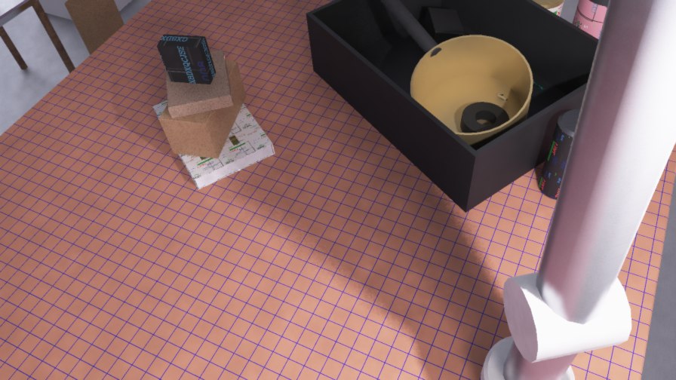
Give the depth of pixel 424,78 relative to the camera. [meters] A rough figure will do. 0.88
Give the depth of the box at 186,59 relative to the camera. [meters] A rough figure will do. 0.81
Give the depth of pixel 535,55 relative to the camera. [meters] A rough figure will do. 0.96
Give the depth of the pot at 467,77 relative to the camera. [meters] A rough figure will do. 0.93
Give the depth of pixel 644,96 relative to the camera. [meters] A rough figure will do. 0.31
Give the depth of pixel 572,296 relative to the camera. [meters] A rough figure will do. 0.45
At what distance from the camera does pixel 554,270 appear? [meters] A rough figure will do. 0.45
